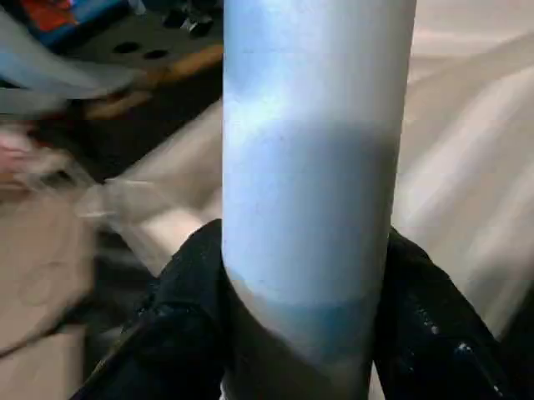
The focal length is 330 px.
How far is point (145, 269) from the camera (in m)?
0.293
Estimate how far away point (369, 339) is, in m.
0.078
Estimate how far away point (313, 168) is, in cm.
6.3
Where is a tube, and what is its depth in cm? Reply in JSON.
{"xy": [315, 68], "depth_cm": 6.0}
